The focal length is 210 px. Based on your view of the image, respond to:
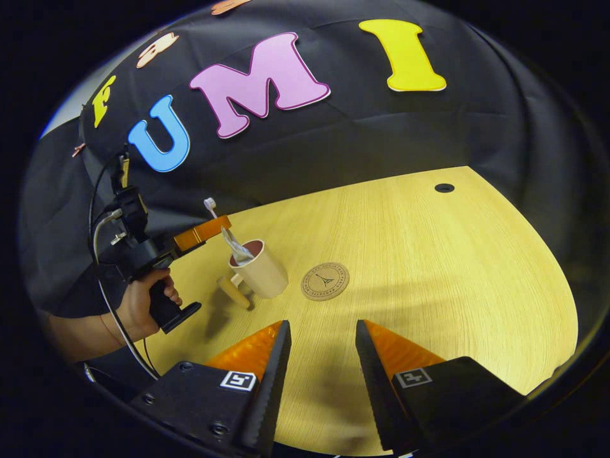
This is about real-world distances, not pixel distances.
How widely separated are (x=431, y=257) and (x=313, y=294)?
0.208 m

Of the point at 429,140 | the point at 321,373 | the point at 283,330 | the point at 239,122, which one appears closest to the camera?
the point at 283,330

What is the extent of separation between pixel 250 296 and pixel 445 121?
2.279 feet

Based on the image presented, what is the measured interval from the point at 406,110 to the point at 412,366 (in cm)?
58.9

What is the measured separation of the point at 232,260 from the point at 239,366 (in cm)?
28.3

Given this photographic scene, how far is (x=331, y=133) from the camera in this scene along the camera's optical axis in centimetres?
50.7

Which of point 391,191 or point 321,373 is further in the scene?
point 391,191

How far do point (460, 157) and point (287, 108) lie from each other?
0.533m

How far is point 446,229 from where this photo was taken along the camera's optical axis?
31.3cm

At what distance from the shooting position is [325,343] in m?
0.233

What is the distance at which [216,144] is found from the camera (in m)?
0.566

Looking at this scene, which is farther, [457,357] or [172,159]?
[172,159]

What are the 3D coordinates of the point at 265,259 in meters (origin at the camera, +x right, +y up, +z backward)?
(-0.067, -0.057, -0.333)

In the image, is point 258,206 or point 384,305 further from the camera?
point 258,206

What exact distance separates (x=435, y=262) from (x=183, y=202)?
0.927 metres

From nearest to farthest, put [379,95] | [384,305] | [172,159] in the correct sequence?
[384,305] → [379,95] → [172,159]

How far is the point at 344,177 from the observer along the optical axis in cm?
61.3

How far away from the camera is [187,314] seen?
24.2 centimetres

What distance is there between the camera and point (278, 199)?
72.9 cm

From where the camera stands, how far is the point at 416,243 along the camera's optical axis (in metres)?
0.322

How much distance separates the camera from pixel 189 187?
0.721 meters

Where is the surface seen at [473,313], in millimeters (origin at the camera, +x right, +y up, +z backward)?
(210, -121, -169)

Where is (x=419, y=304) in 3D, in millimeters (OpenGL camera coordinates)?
(151, -114, -224)
